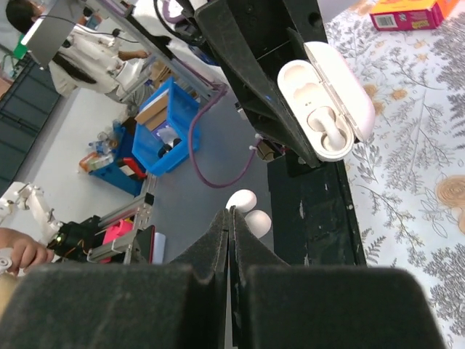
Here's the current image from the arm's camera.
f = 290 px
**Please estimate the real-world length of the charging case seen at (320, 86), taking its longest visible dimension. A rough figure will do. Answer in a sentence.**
Tip to tip, the charging case seen at (320, 86) measures about 0.06 m.

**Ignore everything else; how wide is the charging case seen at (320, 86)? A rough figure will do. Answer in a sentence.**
A gripper closing on the charging case seen at (320, 86) needs an opening of about 0.04 m.

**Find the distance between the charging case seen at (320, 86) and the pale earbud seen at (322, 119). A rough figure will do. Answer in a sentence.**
The distance from the charging case seen at (320, 86) to the pale earbud seen at (322, 119) is 0.02 m.

